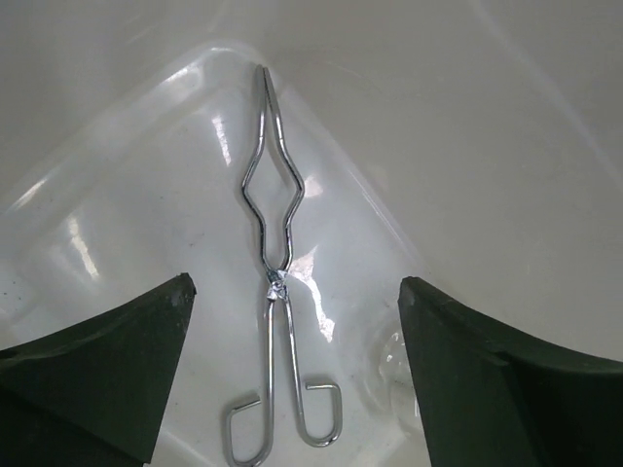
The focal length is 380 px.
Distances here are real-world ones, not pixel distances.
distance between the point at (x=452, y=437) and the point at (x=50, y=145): 20.2 cm.
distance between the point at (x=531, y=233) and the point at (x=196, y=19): 27.2 cm.
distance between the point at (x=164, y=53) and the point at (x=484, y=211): 22.7 cm.
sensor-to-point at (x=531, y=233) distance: 29.4 cm.
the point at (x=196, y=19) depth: 18.8 cm.
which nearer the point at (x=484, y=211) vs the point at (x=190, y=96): The point at (x=190, y=96).
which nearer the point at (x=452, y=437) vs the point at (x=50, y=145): The point at (x=452, y=437).
